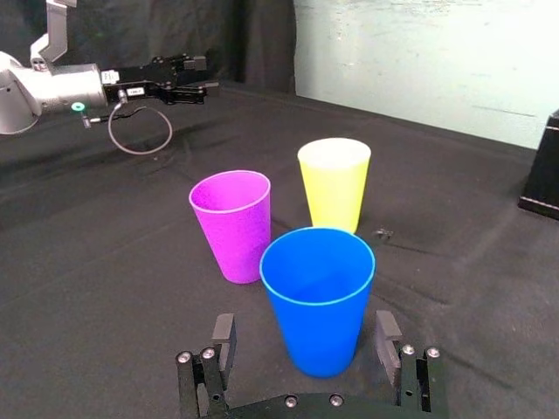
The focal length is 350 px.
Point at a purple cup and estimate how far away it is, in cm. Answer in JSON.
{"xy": [230, 201], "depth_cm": 30.1}
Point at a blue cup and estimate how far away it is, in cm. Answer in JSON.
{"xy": [317, 270], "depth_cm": 23.4}
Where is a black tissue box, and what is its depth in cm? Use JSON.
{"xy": [540, 194], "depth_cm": 32.5}
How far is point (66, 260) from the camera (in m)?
0.346
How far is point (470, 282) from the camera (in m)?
0.272
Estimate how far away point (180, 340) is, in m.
0.253
